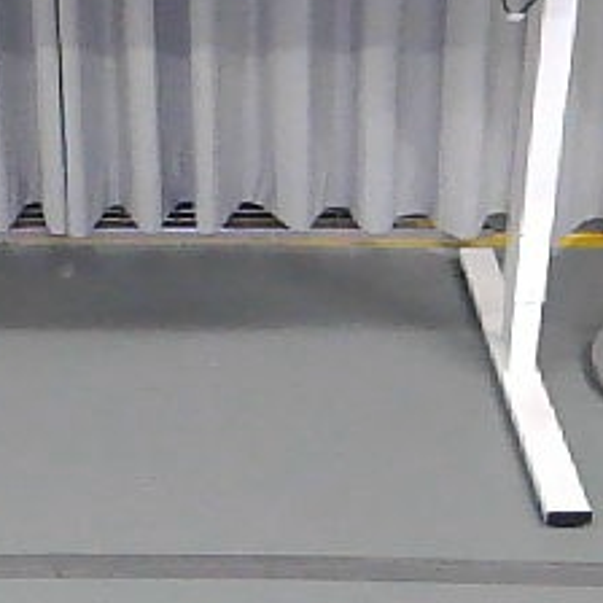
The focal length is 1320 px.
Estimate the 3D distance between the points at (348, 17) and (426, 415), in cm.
69.5
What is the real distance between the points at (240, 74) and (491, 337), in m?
0.637
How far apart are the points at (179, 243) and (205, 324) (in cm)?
25.3
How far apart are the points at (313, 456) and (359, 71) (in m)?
0.713
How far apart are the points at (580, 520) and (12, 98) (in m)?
1.171
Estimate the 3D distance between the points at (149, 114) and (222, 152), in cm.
14.9
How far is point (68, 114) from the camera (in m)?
2.322
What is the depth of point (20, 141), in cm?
240.6
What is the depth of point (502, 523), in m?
1.847
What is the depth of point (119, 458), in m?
1.958
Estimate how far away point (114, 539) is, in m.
1.795
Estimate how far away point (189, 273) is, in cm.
240.8
